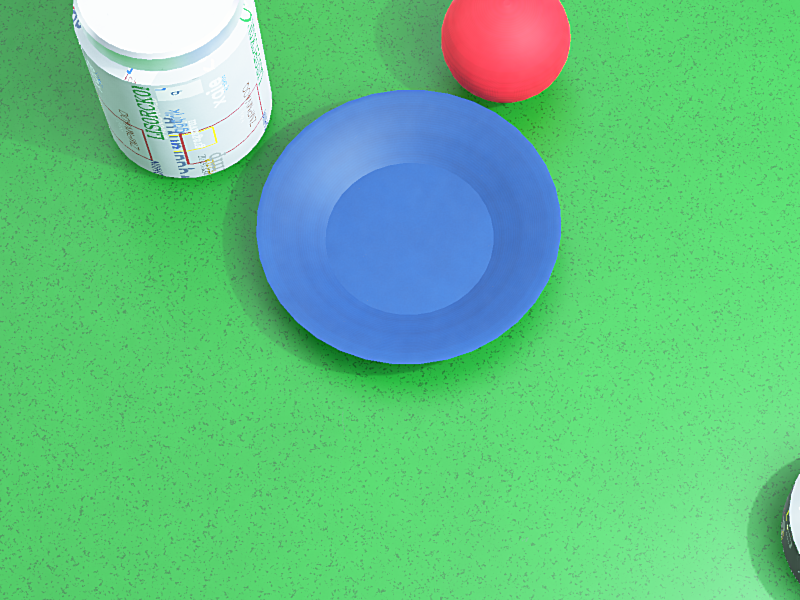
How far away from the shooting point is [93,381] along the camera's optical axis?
0.947 meters

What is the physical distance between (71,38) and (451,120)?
215mm

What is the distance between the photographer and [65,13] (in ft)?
3.394

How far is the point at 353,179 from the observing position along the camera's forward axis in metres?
0.982

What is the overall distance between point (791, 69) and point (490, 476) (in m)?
0.278

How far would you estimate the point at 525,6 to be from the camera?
3.116ft

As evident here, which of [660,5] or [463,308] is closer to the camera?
[463,308]

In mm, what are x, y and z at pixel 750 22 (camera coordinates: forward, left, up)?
(1018, -188, 149)

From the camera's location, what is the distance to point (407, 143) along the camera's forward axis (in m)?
0.985

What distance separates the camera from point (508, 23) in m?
0.947

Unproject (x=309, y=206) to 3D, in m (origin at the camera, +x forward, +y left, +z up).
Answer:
(0.972, 0.046, 0.048)

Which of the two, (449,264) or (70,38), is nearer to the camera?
(449,264)

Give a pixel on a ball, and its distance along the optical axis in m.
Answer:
(505, 46), 0.948 m

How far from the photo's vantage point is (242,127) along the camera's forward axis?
37.95 inches

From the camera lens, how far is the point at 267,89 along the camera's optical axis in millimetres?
980

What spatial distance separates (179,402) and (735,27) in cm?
35.8

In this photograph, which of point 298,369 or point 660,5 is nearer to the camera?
point 298,369

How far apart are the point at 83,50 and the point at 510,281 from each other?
237mm
